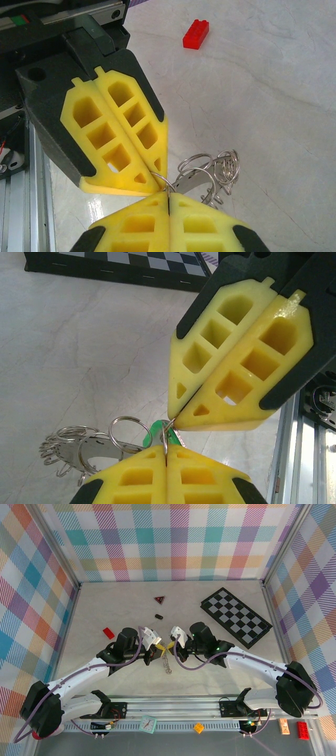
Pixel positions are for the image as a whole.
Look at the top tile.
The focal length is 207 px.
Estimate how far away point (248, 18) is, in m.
0.425
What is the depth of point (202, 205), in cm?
7.8
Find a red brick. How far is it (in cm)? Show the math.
Pixel: (196, 33)
Opposite edges: (188, 48), (204, 20)
Size in the image = sqrt((204 - 188)^2 + (48 - 20)^2) = 32 px
Actual size: about 6.6 cm
Distance from the camera = focal length * actual size / size in the image = 207 * 6.6 / 32 = 42.7 cm
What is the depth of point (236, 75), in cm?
34.6
